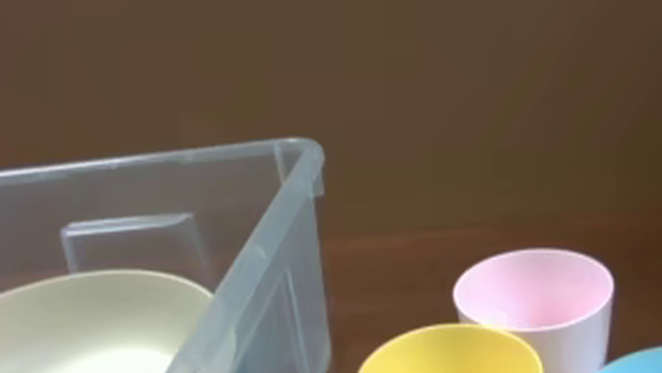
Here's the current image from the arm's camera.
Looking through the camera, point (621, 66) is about 0.554 meters away.
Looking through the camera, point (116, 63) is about 0.613 meters away.
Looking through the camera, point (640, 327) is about 0.436 meters away.
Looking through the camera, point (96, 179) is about 0.471 meters away.
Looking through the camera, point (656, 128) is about 0.567 meters away.
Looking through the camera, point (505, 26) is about 0.556 meters away.
